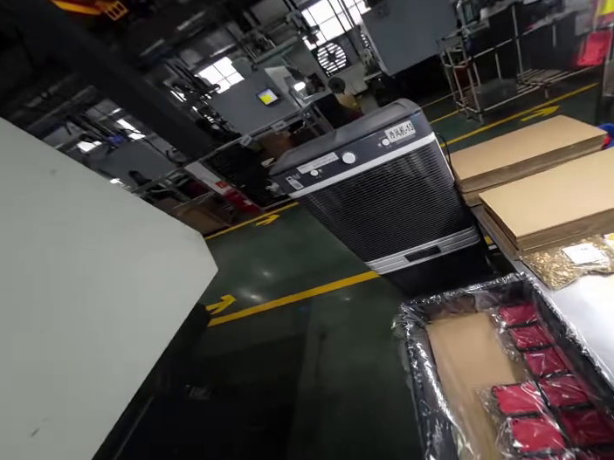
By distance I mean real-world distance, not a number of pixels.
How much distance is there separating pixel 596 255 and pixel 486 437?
63.9cm

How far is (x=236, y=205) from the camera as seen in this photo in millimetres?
4948

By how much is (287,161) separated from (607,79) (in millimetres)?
1184

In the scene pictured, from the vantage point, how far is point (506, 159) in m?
0.89

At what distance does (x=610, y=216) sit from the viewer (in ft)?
1.70

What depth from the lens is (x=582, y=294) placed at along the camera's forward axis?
48.8 cm

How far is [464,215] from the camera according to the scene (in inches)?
43.78

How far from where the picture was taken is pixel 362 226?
1193mm

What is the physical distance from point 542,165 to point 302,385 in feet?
6.11

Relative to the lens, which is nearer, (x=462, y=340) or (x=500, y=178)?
(x=462, y=340)

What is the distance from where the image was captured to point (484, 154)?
3.312ft

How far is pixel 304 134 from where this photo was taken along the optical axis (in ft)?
12.86

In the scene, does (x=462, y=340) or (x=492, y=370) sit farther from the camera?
(x=462, y=340)

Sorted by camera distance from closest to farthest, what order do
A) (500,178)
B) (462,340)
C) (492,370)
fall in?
(492,370) → (462,340) → (500,178)

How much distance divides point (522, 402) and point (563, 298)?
342 millimetres

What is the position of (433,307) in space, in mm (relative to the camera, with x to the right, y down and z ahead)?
(334, 279, 653)

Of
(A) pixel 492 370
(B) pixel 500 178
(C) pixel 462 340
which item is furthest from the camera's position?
(B) pixel 500 178

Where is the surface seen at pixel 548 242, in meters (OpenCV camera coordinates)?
(0.671, 0.037, 0.604)

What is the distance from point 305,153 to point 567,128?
0.96 m

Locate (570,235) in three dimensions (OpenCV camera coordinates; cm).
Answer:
(72.5, 0.6, 58.0)

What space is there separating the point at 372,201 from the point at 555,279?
739 mm

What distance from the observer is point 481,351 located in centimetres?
57.9
